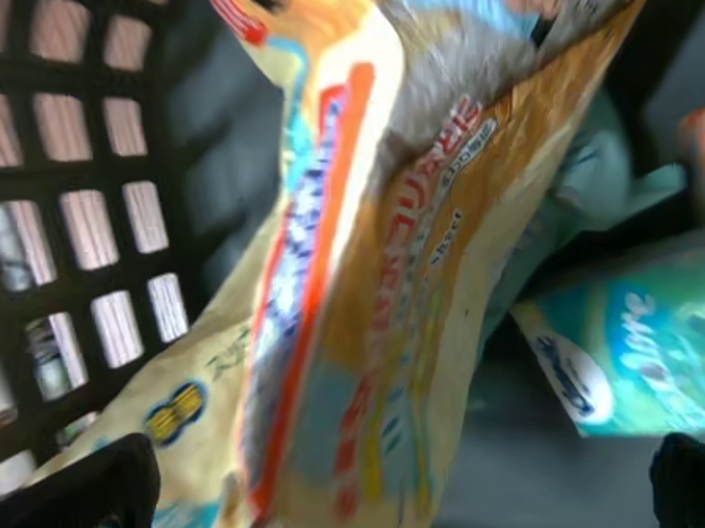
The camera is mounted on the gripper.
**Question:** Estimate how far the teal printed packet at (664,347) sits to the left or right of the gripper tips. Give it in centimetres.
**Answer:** 7 centimetres right

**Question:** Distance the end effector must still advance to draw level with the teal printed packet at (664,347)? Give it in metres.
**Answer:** 0.04 metres

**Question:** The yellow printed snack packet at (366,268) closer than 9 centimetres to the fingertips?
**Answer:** yes

